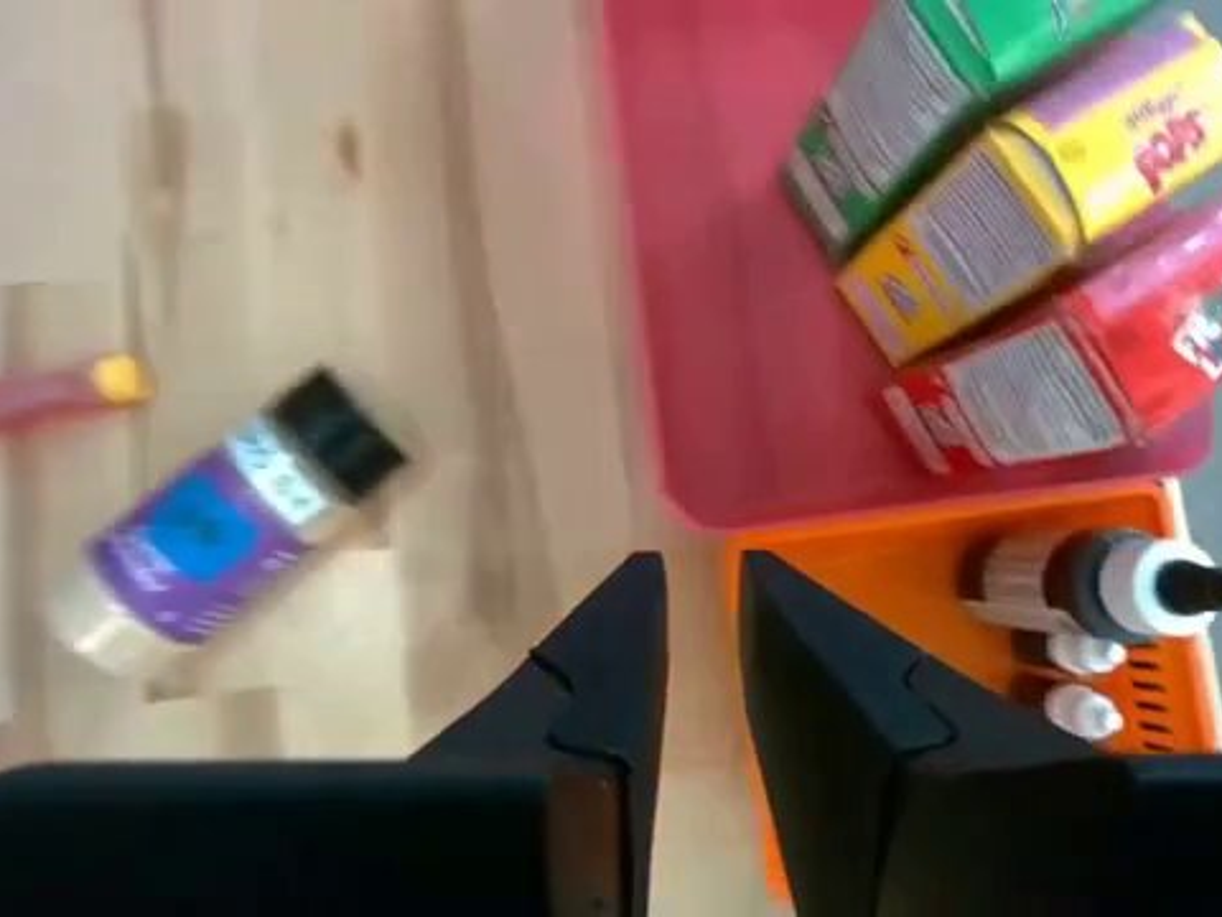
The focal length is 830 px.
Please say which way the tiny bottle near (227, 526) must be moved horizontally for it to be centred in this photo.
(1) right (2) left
(1) right
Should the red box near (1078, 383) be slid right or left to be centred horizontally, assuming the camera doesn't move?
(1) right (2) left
(2) left
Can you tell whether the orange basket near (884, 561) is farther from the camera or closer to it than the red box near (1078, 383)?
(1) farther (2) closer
(1) farther
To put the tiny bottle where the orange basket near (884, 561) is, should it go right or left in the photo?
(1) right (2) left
(1) right
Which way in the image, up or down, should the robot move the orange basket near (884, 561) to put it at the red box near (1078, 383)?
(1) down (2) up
(2) up
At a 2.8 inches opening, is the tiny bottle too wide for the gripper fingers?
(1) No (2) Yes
(1) No
